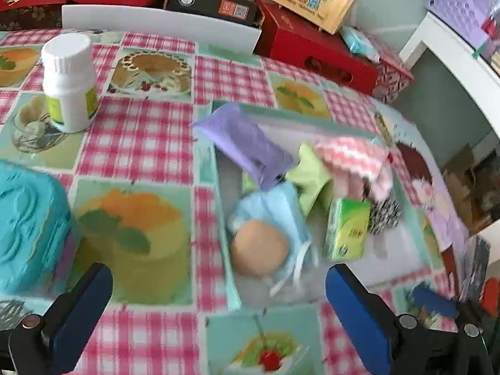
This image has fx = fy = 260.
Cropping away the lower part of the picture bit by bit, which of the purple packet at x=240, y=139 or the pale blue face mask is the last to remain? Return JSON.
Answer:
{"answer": "the purple packet"}
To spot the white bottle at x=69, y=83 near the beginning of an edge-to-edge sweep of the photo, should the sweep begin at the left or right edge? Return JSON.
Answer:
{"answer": "left"}
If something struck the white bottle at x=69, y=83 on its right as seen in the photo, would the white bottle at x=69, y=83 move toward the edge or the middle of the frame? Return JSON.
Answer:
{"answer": "the edge"}
